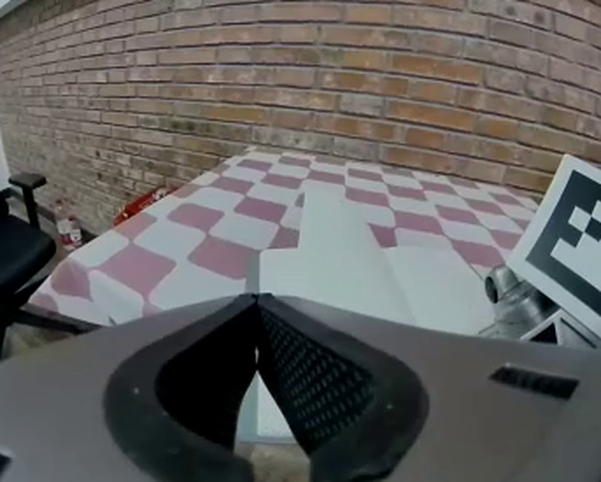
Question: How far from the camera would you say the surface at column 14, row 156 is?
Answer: 123 centimeters

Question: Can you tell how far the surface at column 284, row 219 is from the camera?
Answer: 43 centimeters

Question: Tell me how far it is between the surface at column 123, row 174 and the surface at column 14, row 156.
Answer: 140 centimeters

